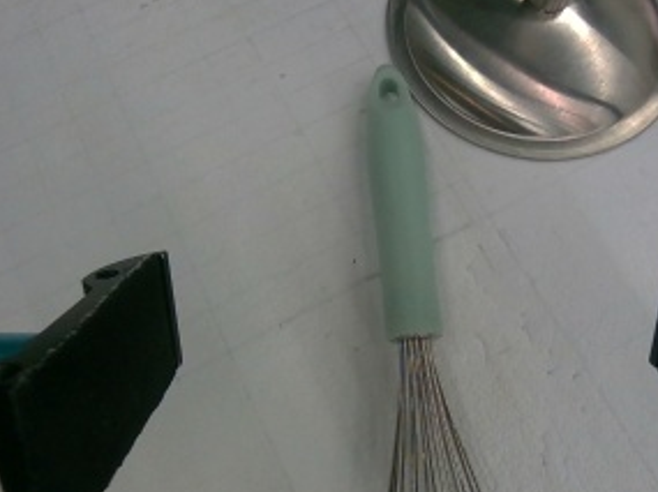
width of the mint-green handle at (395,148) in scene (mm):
22
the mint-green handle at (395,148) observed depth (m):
0.209
